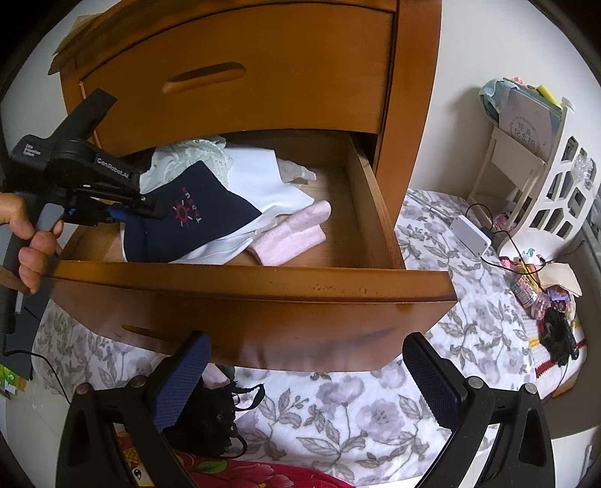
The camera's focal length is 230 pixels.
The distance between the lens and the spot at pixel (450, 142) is 0.50 m.
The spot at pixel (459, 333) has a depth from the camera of 0.34 m.
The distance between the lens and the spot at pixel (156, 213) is 0.20 m.
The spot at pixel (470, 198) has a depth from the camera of 0.61 m.
